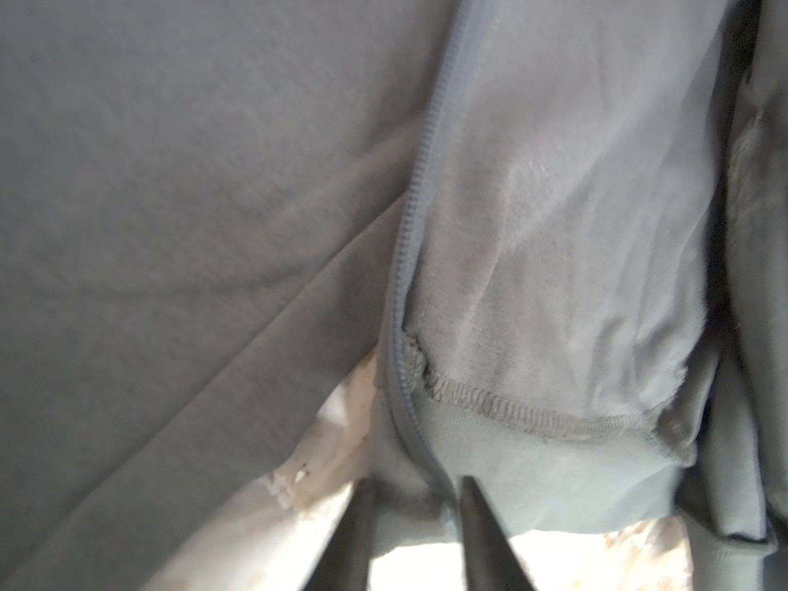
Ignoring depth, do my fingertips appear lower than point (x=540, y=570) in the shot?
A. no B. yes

A. no

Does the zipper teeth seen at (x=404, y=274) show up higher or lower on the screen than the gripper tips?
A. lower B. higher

B. higher

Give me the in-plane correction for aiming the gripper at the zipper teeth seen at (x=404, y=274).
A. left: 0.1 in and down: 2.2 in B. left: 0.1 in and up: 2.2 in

B. left: 0.1 in and up: 2.2 in

